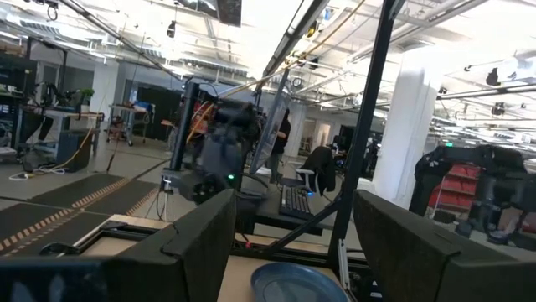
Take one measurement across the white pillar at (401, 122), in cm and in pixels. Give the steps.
Physical span ≈ 58.4 cm
Endpoints: (387, 119), (427, 130)
Span in pixels = √((427 - 387)² + (130 - 119)²) = 41 px
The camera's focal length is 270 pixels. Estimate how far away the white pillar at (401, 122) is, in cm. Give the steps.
Depth = focal length · physical span / span in pixels = 270 · 58.4 / 41 = 384.6 cm
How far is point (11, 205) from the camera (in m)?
2.56
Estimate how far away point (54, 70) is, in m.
5.10
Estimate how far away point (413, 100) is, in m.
3.94
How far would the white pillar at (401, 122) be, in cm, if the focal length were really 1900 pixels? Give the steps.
Depth = focal length · physical span / span in pixels = 1900 · 58.4 / 41 = 2706.3 cm
